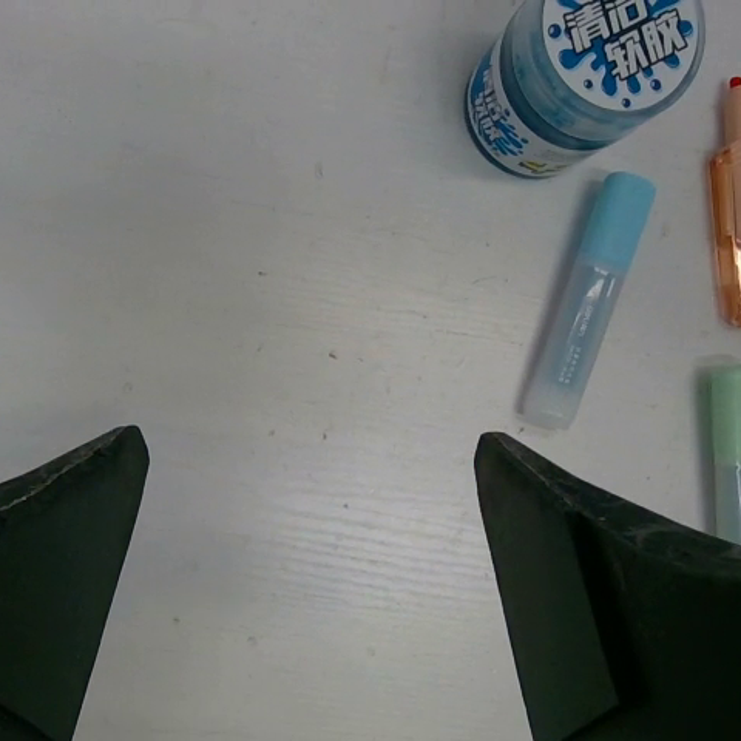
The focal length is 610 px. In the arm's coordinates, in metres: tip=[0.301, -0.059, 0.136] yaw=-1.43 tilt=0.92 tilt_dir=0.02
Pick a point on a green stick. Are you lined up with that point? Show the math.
Green stick: at (738, 448)
Spot straight below the gripper: (276, 421)
Error right in the image ≈ 0.212 m
Error up in the image ≈ -0.014 m
Image right, in the arm's axes = (cos(yaw), sin(yaw)) = (cos(-1.43), sin(-1.43)) = (0.140, -0.990)
Image up, in the arm's axes = (-sin(yaw), cos(yaw)) = (0.990, 0.140)
Move = error right × image right + error up × image up = 0.212 × (0.140, -0.990) + (-0.014) × (0.990, 0.140) = (0.016, -0.212) m
Goal = tip + move = (0.301, -0.059) + (0.016, -0.212) = (0.317, -0.271) m
Distance to move = √(0.016² + (-0.212)²) = 0.213 m
Lined up (within 0.02 m)? 0.213 ≥ 0.02, so no
